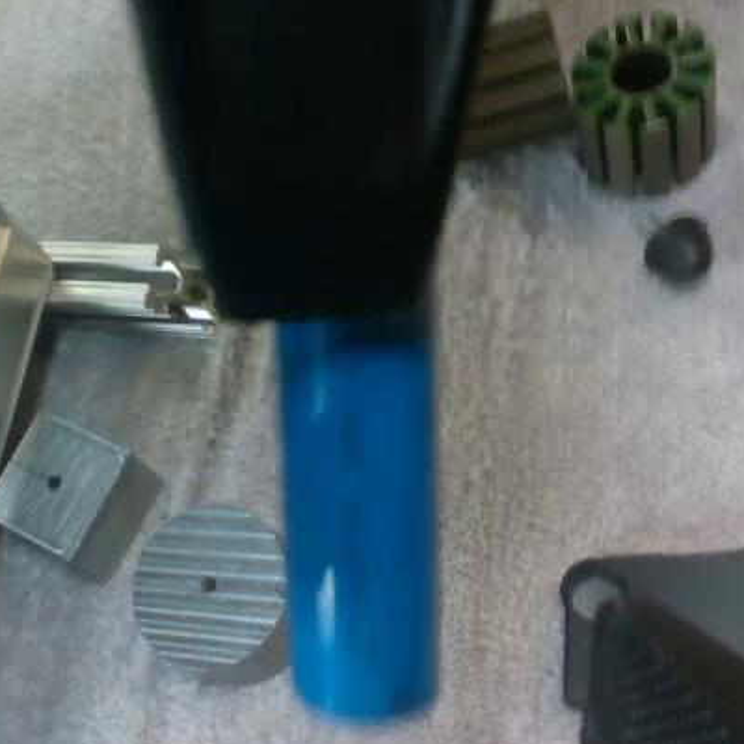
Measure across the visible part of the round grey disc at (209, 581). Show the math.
Real size ≈ 5.0 cm
Endpoints: (209, 506), (209, 681)
Size in pixels = 681 - 506 = 175 px
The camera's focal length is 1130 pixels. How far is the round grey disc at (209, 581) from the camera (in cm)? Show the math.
Distance = focal length * real size / size in pixels = 1130 * 5.0 / 175 = 32.3 cm
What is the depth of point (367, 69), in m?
0.094
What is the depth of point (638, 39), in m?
0.339
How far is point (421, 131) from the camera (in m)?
0.097
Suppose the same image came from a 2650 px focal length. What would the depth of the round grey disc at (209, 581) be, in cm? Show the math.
Distance = focal length * real size / size in pixels = 2650 * 5.0 / 175 = 75.7 cm
